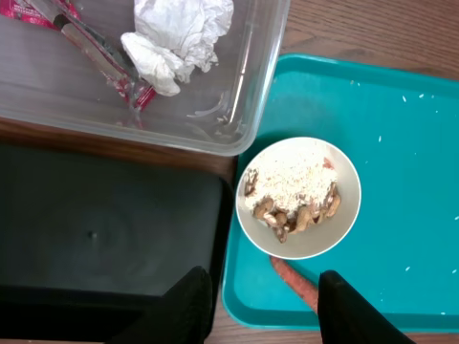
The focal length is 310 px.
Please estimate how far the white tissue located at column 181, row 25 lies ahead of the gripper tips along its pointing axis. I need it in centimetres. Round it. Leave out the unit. 21
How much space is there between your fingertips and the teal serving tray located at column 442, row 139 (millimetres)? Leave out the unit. 331
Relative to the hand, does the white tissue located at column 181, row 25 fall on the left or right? left
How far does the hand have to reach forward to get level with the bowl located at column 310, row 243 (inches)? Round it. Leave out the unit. 7
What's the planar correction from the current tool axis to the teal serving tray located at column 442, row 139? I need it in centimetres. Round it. right by 20; down by 5
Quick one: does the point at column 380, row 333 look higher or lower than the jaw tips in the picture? lower
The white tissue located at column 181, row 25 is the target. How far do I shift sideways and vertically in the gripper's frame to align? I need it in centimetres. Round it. left by 7; up by 7
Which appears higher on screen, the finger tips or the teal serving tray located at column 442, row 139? the teal serving tray located at column 442, row 139
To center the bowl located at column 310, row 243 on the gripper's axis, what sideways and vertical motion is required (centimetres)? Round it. right by 4; down by 13
